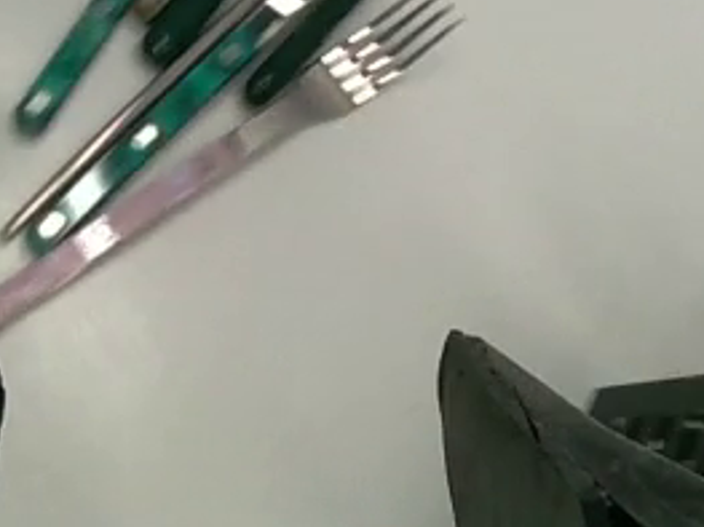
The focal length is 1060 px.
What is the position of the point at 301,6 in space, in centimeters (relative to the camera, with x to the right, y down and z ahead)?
(-2.0, -9.8, 39.8)

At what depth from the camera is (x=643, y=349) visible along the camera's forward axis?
0.41 meters

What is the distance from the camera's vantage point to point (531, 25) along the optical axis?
1.418ft

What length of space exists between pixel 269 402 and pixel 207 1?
0.15 m

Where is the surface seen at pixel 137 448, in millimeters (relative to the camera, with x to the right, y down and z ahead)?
(-73, 63, 357)

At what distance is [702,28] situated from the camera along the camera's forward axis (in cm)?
45.2

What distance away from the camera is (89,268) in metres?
0.37

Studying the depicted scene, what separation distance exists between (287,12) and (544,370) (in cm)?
16.5

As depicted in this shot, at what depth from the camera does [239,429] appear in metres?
0.37

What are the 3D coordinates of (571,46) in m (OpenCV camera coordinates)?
(0.088, -0.088, 0.434)

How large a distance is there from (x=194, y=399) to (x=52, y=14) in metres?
0.15

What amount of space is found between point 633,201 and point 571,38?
7.1 centimetres

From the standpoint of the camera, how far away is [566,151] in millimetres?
423

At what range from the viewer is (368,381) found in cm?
38.3

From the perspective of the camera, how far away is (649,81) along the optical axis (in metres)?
0.44

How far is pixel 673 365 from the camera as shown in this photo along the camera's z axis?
16.31 inches

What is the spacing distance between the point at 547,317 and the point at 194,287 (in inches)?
5.24
